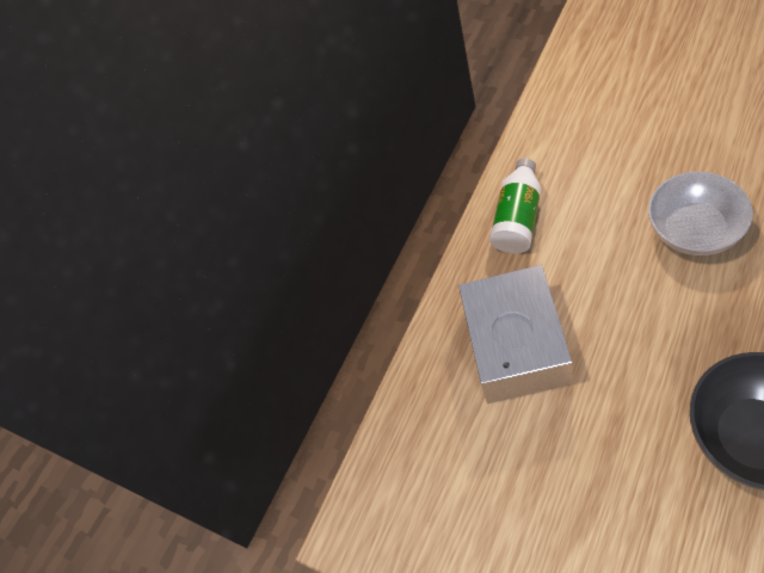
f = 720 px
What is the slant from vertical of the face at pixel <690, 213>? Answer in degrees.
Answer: Around 90°
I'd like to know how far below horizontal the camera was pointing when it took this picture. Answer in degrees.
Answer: Around 56°
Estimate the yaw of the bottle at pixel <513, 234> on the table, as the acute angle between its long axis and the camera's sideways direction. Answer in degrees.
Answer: Around 75°
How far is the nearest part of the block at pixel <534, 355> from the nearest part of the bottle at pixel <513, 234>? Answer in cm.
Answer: Around 6.1cm
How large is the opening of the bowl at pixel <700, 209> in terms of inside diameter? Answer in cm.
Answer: Around 12.6cm
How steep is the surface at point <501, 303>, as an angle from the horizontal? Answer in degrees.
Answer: Around 0°
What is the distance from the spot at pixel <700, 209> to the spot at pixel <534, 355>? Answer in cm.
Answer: Around 34.4cm
